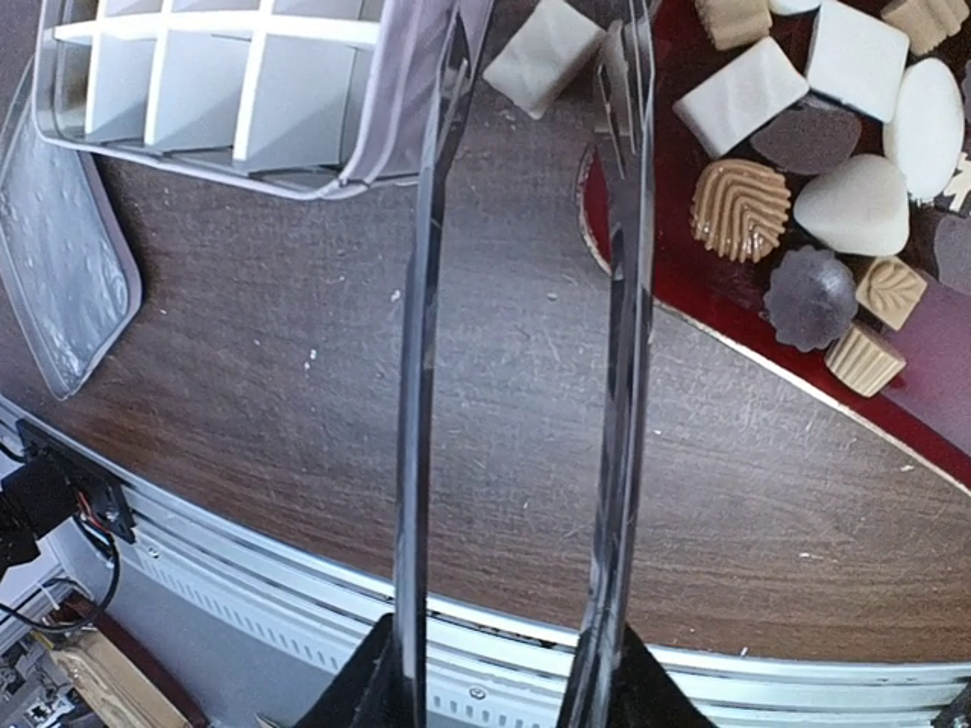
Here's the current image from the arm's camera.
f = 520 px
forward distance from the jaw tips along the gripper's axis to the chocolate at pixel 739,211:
6.5 cm
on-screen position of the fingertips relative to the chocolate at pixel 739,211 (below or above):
Below
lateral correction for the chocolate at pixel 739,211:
Right
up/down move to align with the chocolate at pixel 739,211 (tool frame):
Up by 7.4 cm
